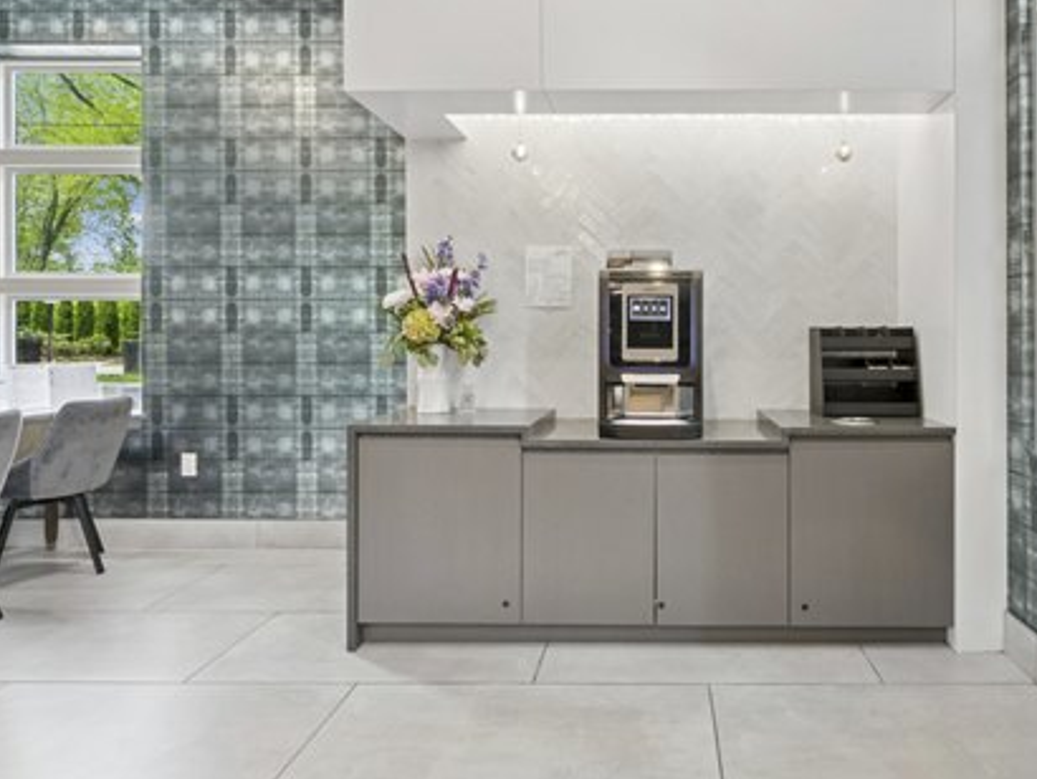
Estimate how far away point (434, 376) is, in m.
3.81
